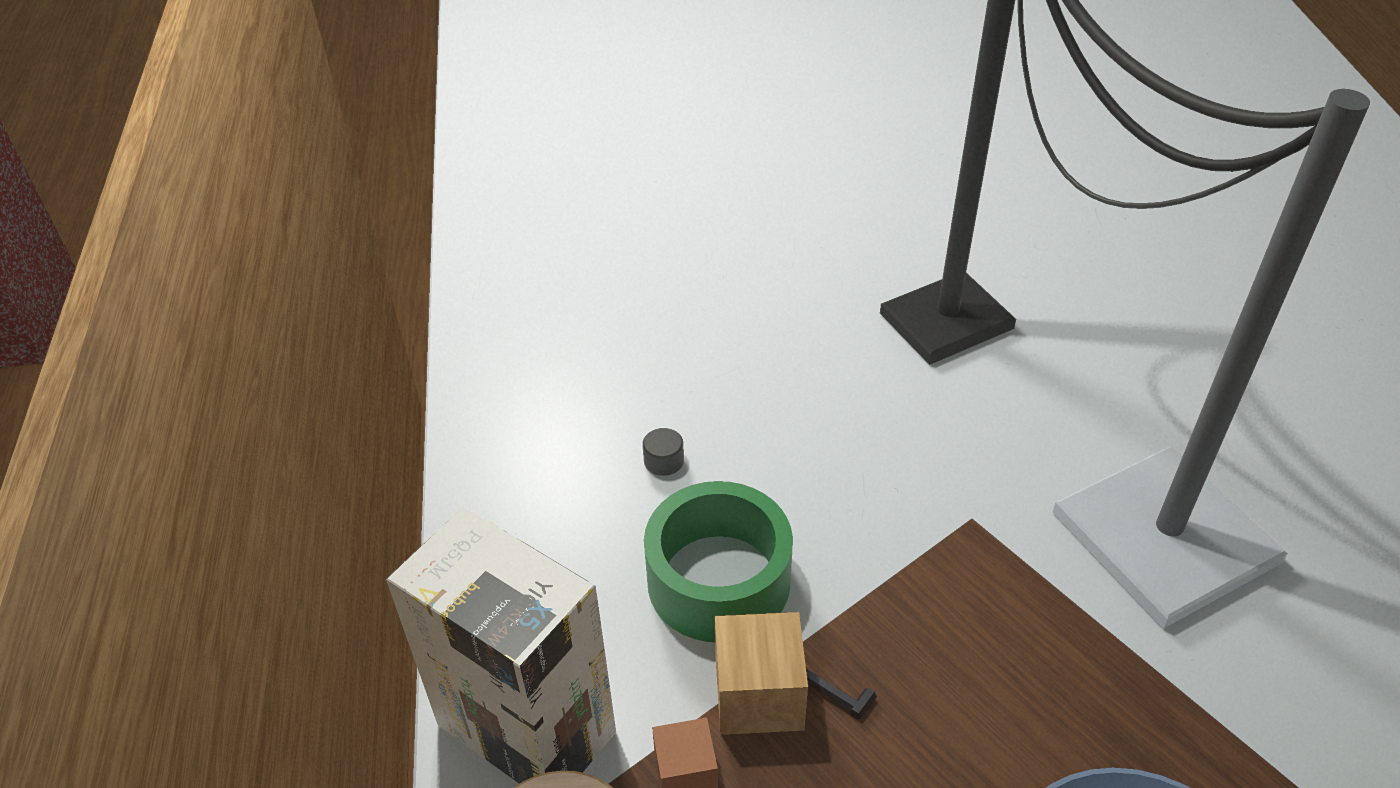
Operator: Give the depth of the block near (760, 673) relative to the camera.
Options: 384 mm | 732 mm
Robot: 732 mm
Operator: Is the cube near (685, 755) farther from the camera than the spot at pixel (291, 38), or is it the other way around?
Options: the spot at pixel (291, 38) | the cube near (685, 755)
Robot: the spot at pixel (291, 38)
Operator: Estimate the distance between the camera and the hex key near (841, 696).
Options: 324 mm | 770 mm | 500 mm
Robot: 770 mm
